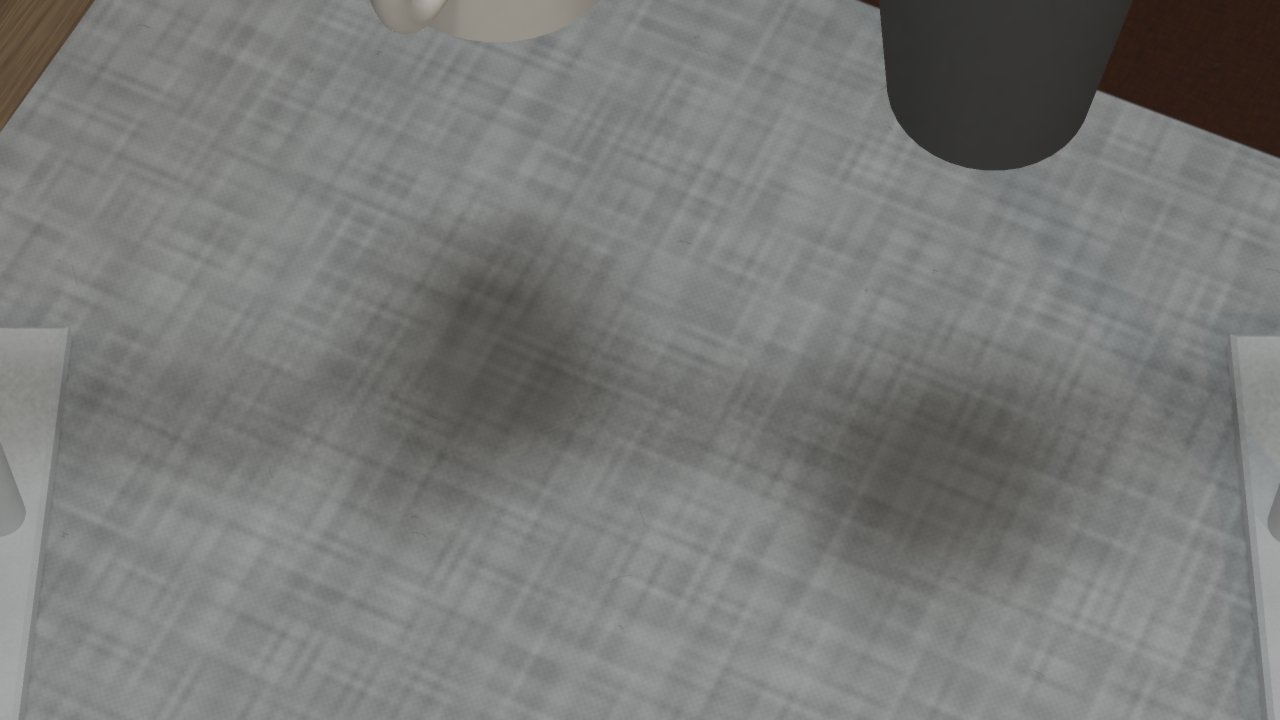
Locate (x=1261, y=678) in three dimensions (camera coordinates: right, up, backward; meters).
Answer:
(0.215, -0.110, -1.078)

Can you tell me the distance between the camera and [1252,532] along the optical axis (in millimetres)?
1102

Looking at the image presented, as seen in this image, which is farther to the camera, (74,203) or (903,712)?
(74,203)

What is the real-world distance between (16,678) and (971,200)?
0.399 m

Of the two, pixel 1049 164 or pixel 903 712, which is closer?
pixel 903 712

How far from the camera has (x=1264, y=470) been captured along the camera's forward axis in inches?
43.85

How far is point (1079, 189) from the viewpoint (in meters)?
1.191

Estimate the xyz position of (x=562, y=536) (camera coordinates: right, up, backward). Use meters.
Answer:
(-0.028, -0.063, -1.116)

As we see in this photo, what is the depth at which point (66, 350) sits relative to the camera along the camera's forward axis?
1.149m

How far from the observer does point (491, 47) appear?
4.032 ft

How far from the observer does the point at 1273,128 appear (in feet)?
7.031

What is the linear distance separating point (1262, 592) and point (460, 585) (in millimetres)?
282

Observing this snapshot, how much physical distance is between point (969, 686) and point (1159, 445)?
0.398ft

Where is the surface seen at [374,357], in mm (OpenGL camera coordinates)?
(-99, 1, -1156)

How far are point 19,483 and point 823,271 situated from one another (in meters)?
0.307

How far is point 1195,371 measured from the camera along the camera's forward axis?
114.9 centimetres

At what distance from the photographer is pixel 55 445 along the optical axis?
44.51 inches

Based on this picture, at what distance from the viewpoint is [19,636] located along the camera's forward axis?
1085 mm

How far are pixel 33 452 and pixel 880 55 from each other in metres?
0.363
